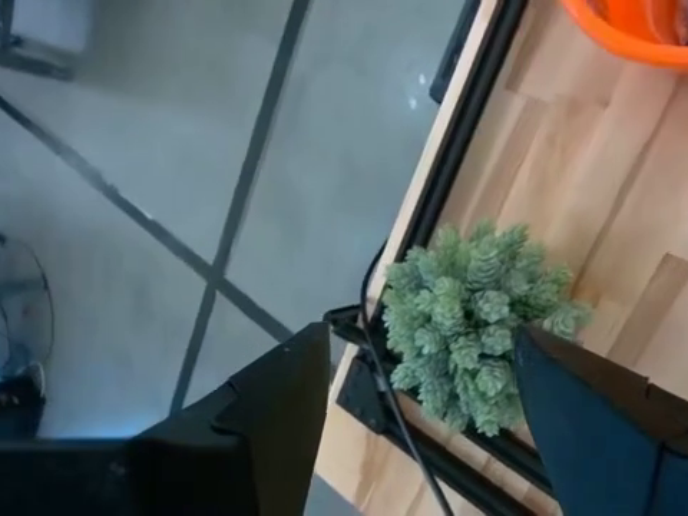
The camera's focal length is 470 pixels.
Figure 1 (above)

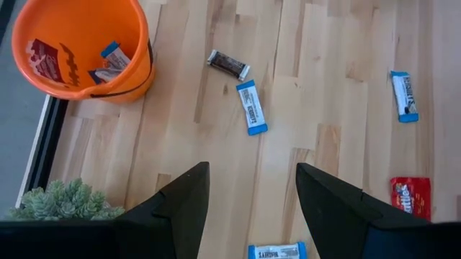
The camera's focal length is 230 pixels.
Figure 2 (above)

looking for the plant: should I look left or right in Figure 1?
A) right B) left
A) right

